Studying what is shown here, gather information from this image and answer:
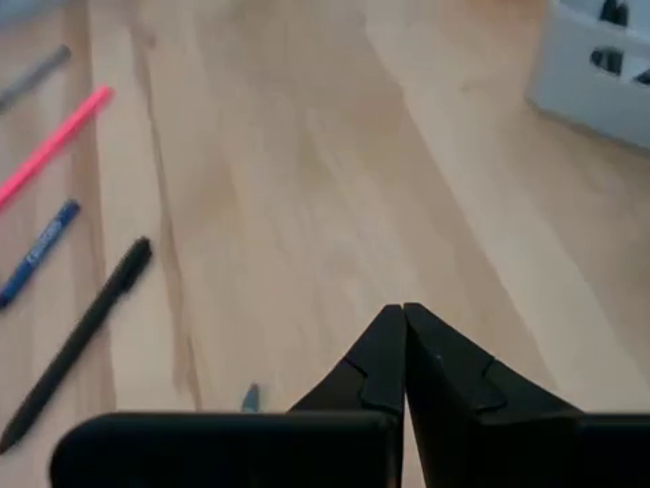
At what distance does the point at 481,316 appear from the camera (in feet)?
0.83

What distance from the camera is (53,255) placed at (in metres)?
0.31

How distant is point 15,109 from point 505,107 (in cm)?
39.7

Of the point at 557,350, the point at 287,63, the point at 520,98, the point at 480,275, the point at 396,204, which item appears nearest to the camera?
the point at 557,350

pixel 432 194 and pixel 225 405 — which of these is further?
pixel 432 194

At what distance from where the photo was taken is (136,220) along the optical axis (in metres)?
0.31

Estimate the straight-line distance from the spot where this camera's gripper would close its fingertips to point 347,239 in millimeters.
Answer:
180

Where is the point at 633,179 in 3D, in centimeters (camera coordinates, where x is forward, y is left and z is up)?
(28.2, -21.0, 4.4)

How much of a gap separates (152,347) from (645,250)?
308 mm

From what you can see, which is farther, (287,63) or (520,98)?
(287,63)

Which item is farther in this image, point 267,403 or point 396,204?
point 396,204

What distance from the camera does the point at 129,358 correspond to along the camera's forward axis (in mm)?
267

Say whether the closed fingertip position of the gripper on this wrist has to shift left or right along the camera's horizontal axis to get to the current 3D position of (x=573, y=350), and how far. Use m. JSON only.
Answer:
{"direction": "right", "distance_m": 0.121}

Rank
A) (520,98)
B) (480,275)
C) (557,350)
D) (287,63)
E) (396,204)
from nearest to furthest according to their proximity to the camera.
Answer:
(557,350) → (480,275) → (396,204) → (520,98) → (287,63)

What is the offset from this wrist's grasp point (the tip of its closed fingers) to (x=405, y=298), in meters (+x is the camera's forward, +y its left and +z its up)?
(0.155, -0.030, -0.014)

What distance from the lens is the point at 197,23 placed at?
410mm

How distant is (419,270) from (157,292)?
6.52 inches

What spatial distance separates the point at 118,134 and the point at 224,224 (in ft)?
0.42

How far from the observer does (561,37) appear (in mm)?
262

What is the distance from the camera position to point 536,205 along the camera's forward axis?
28.1 cm

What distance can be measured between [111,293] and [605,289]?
0.993 ft

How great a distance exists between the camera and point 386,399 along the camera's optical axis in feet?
0.20

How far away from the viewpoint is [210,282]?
0.932ft

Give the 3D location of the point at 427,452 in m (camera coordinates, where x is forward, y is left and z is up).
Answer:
(0.080, -0.019, -0.039)

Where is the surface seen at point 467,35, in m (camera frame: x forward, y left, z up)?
(0.363, -0.121, 0.177)

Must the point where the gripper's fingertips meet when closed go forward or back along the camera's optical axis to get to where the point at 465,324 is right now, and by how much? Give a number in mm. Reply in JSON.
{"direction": "forward", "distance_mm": 143}

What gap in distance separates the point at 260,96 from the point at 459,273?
0.693ft
